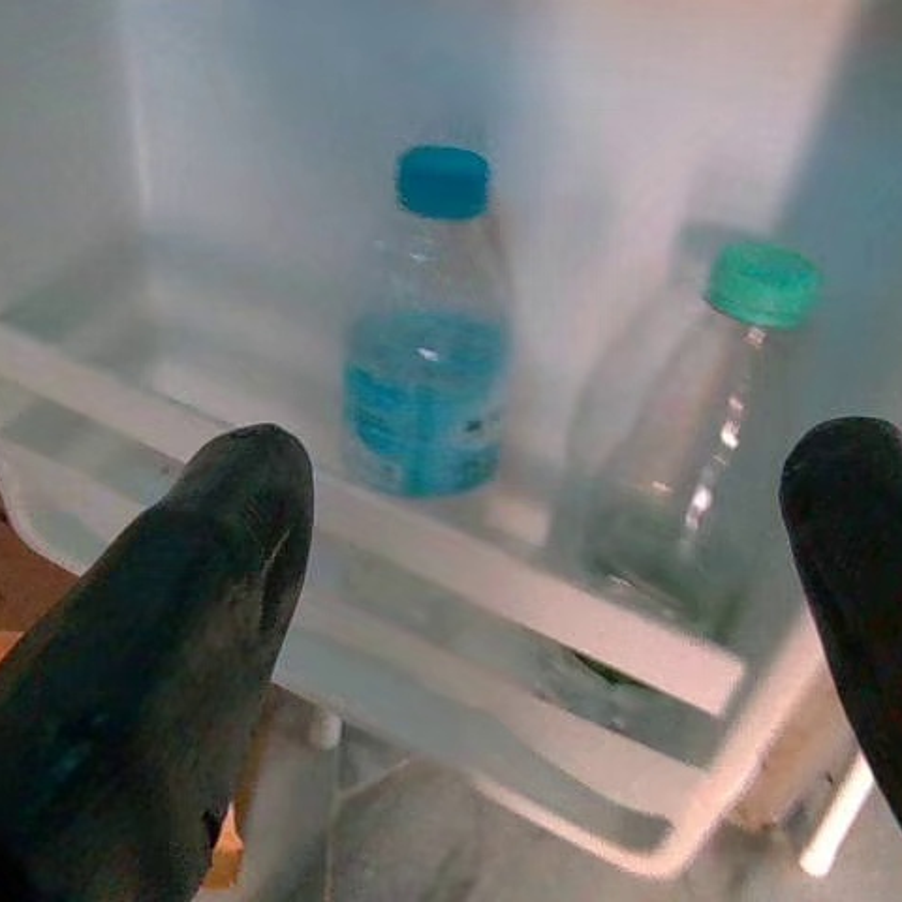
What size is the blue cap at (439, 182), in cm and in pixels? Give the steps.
Actual size ≈ 2.8 cm
Edge pixels: (396, 179), (486, 186)
Apparent size = sqrt((486 - 396)^2 + (186 - 179)^2) = 90 px
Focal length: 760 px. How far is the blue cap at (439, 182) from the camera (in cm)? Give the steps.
Depth = focal length * actual size / apparent size = 760 * 2.8 / 90 = 23.6 cm
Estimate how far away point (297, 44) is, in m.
0.270
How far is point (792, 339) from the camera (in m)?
0.232
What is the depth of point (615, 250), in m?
0.256
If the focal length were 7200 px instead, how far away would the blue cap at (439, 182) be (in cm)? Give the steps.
Depth = focal length * actual size / apparent size = 7200 * 2.8 / 90 = 224.0 cm
